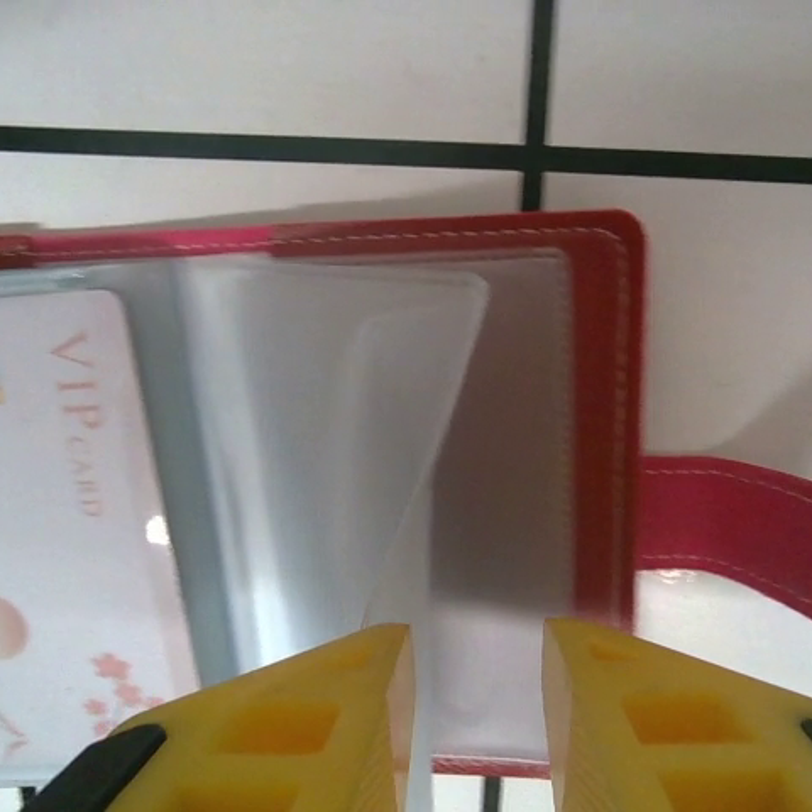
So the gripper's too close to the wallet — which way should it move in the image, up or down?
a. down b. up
a
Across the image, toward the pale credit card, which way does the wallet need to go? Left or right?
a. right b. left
b
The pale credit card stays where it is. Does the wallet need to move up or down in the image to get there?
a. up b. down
b
